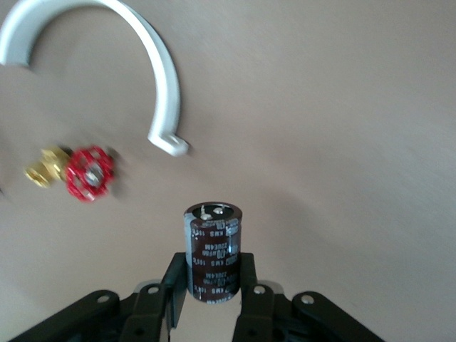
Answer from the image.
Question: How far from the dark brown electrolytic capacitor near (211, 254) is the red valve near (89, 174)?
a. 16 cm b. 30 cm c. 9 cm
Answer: a. 16 cm

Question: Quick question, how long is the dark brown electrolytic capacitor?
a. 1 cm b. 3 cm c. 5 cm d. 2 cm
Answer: c. 5 cm

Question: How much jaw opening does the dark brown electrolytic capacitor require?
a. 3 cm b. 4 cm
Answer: a. 3 cm

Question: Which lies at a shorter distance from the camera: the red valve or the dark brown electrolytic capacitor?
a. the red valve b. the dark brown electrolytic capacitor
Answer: b. the dark brown electrolytic capacitor

